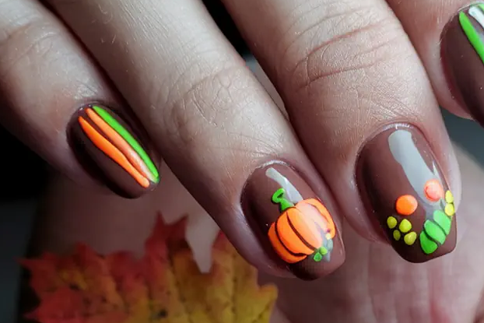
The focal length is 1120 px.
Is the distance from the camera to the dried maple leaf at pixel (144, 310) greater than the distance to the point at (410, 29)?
yes
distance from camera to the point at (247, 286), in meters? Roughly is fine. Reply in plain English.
From where the picture was taken, the point at (247, 286) is about 0.16m away.
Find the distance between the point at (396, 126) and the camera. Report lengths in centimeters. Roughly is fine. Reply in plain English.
The camera is separated from the point at (396, 126) by 13cm.
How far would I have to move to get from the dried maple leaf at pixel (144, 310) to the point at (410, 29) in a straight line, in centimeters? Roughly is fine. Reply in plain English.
The segment joining the dried maple leaf at pixel (144, 310) and the point at (410, 29) has a length of 6cm.
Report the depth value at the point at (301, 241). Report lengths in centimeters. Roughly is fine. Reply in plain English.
The camera sees the point at (301, 241) at a depth of 13cm.
